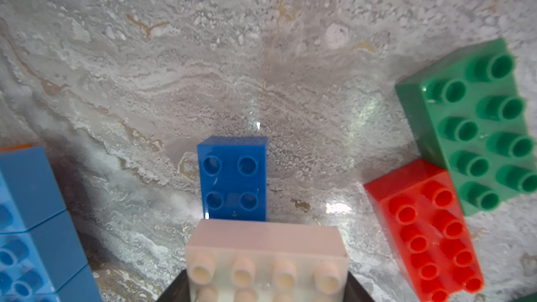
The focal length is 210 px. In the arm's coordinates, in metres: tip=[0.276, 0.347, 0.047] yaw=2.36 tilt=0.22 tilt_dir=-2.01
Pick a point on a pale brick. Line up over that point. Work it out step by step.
Pale brick: pixel (268, 247)
Going straight down, the gripper lands at: (263, 281)
Gap right in the image ~ 0.002 m
Gap up in the image ~ 0.022 m
Image right, in the arm's axes = (cos(yaw), sin(yaw)) = (cos(2.36), sin(2.36)) = (-0.710, 0.704)
Image up, in the arm's axes = (-sin(yaw), cos(yaw)) = (-0.704, -0.710)
Move = gap right * image right + gap up * image up = 0.002 * (-0.710, 0.704) + 0.022 * (-0.704, -0.710) = (-0.017, -0.014) m
New position = tip + move = (0.276, 0.347) + (-0.017, -0.014) = (0.259, 0.333) m
Length of the move = sqrt((-0.017)**2 + (-0.014)**2) = 0.022 m
Lined up to begin with (within 0.02 m)? 0.022 >= 0.02, so no
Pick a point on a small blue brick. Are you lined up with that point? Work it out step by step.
Small blue brick: pixel (233, 179)
Going straight down, the gripper lands at: (263, 281)
Gap right in the image ~ -0.015 m
Gap up in the image ~ 0.041 m
Image right, in the arm's axes = (cos(yaw), sin(yaw)) = (cos(2.36), sin(2.36)) = (-0.710, 0.704)
Image up, in the arm's axes = (-sin(yaw), cos(yaw)) = (-0.704, -0.710)
Move = gap right * image right + gap up * image up = -0.015 * (-0.710, 0.704) + 0.041 * (-0.704, -0.710) = (-0.018, -0.040) m
New position = tip + move = (0.276, 0.347) + (-0.018, -0.040) = (0.258, 0.307) m
Length of the move = sqrt((-0.018)**2 + (-0.040)**2) = 0.044 m
Lined up (within 0.02 m)? 0.044 >= 0.02, so no
